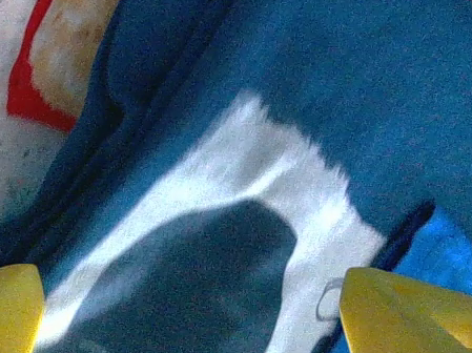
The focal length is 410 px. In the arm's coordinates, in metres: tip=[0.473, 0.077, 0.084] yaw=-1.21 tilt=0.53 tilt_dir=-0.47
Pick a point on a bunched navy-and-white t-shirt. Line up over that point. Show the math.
Bunched navy-and-white t-shirt: at (196, 294)
Going straight down, the gripper lands at: (164, 257)
Error right in the image ≈ 0.009 m
Error up in the image ≈ -0.013 m
Image right, in the arm's axes = (cos(yaw), sin(yaw)) = (cos(-1.21), sin(-1.21)) = (0.353, -0.936)
Image up, in the arm's axes = (-sin(yaw), cos(yaw)) = (0.936, 0.353)
Move = error right * image right + error up * image up = 0.009 * (0.353, -0.936) + (-0.013) * (0.936, 0.353) = (-0.009, -0.013) m
Goal = tip + move = (0.473, 0.077) + (-0.009, -0.013) = (0.464, 0.064) m
Distance to move = sqrt((-0.009)^2 + (-0.013)^2) = 0.016 m
Already lined up (within 0.02 m)? 0.016 < 0.02, so yes
